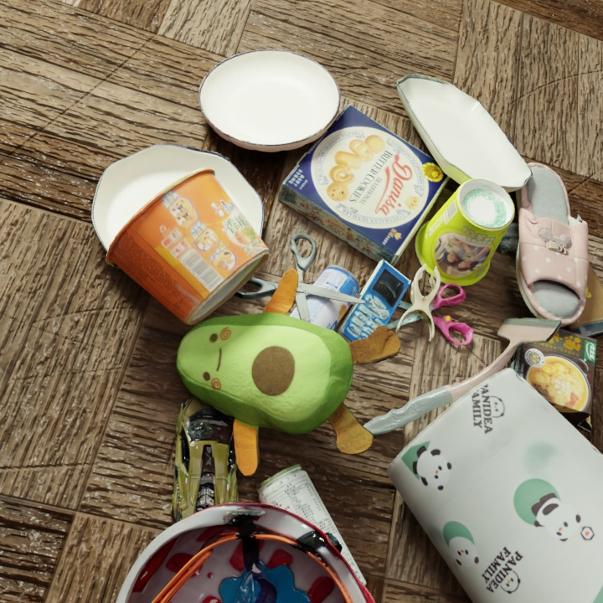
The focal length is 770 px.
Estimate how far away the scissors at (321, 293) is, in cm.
92.9
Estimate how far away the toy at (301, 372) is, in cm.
82.4
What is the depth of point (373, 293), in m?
0.962
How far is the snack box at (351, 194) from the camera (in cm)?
105.6
